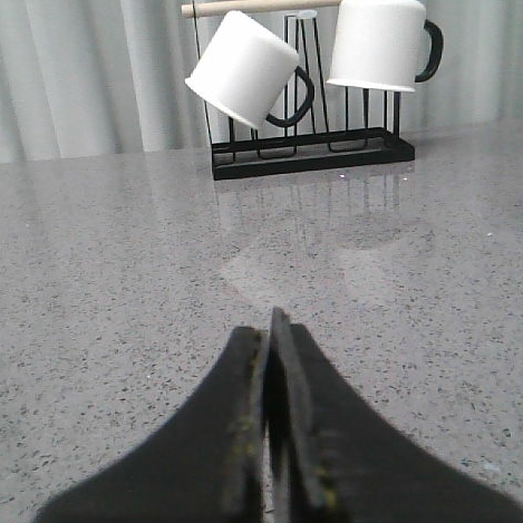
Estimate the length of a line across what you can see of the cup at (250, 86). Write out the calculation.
Actual size ≈ 8.7 cm
Opposite edges: (231, 116), (281, 40)
Size in the image = √((281 − 231)² + (116 − 40)²) = 91 px
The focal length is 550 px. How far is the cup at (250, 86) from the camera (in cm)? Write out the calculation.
Depth = focal length × actual size ÷ size in the image = 550 × 8.7 ÷ 91 = 52.6 cm
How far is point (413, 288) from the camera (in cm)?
34.1
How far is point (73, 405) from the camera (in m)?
0.26
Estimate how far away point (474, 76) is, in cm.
75.8
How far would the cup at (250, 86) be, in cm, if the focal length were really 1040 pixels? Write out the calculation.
Depth = focal length × actual size ÷ size in the image = 1040 × 8.7 ÷ 91 = 99.4 cm
